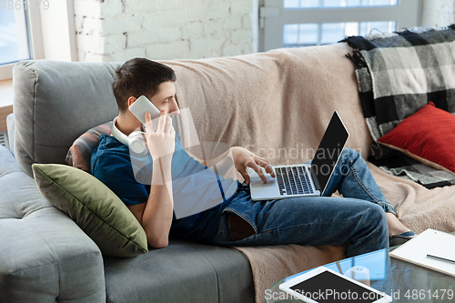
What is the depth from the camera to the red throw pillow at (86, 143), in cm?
138.7
